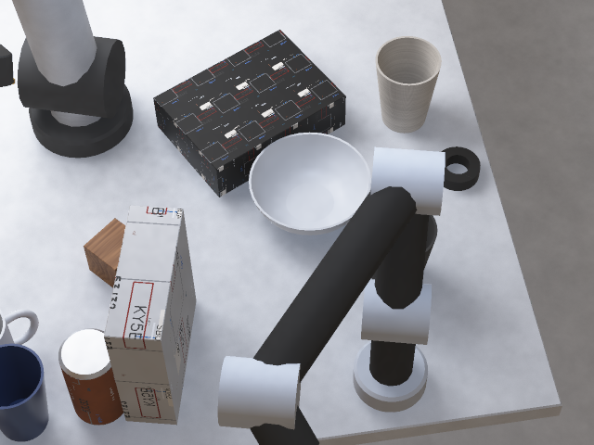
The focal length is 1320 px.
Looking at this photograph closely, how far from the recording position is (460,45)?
2.708 m

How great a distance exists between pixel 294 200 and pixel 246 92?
0.164m

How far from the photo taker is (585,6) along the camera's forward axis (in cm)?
276.8

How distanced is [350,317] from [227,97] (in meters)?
0.351

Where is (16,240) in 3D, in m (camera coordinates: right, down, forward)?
(-0.365, 0.024, 1.715)

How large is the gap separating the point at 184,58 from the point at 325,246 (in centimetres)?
38.2

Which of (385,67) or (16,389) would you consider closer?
(16,389)

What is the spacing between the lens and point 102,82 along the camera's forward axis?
1.694 meters

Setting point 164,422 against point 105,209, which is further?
point 105,209

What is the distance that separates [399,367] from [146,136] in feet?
1.725

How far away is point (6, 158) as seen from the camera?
179.2 cm

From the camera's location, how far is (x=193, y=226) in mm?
1724

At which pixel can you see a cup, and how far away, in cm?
[17,388], 156.2 cm

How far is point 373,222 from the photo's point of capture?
1.323 meters

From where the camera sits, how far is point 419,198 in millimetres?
1344

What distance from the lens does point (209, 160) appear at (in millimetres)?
1708

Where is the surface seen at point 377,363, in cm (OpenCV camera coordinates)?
(9.3, 16.3, 152.0)

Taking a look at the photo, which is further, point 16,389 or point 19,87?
point 19,87
